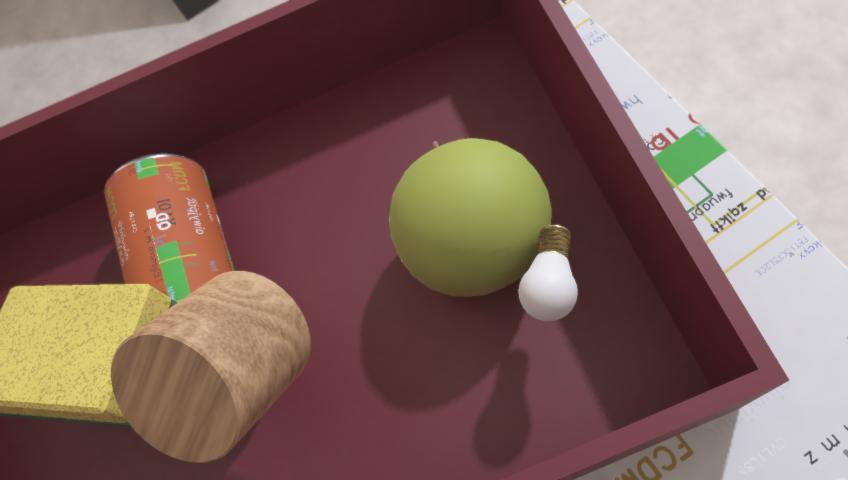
- lens-to-cylinder located at 210,365 distance: 250mm.
- Euclidean distance the point at 587,58 to the cylinder located at 210,365: 208mm.
- closest between the bulb located at 549,277 and the point at 164,182: The bulb located at 549,277.
- the sponge located at 69,348 depth estimate: 312mm.
